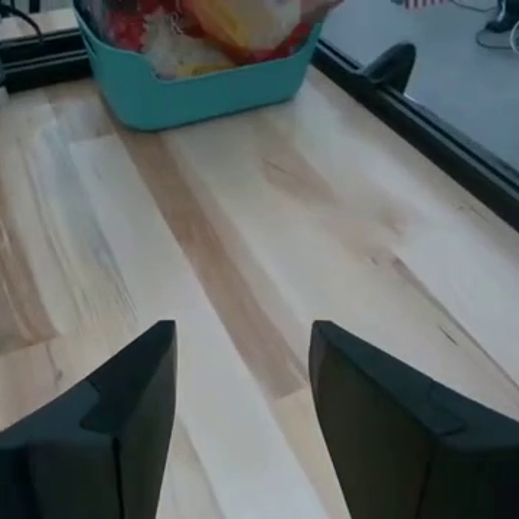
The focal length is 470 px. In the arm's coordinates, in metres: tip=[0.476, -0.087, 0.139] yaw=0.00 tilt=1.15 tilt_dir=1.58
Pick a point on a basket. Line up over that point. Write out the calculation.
Basket: pixel (195, 87)
Spot straight below the gripper: below the image
Offset right in the image ≈ -0.018 m
Offset up in the image ≈ 0.306 m
Image right, in the arm's axes = (cos(yaw), sin(yaw)) = (cos(0.00), sin(0.00)) = (1.000, 0.000)
Image up, in the arm's axes = (-sin(yaw), cos(yaw)) = (0.000, 1.000)
Move = offset right × image right + offset up × image up = -0.018 × (1.000, 0.000) + 0.306 × (0.000, 1.000) = (-0.018, 0.306) m
Goal = tip + move = (0.476, -0.087) + (-0.018, 0.306) = (0.458, 0.219) m
Distance to move = √((-0.018)² + 0.306²) = 0.307 m
Lined up to begin with (within 0.02 m)? 0.307 ≥ 0.02, so no
